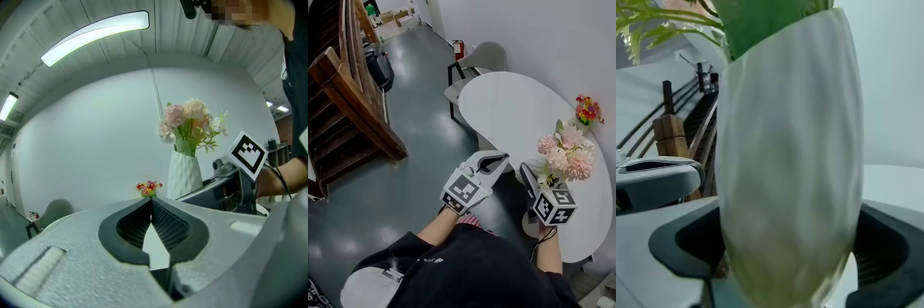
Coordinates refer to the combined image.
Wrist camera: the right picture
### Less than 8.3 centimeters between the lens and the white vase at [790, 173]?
yes

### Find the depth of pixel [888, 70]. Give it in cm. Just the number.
46.9

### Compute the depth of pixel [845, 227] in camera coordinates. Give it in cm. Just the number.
5.9

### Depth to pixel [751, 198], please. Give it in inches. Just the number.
2.3

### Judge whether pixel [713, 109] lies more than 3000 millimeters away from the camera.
no

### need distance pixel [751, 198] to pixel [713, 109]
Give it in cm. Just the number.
209.7

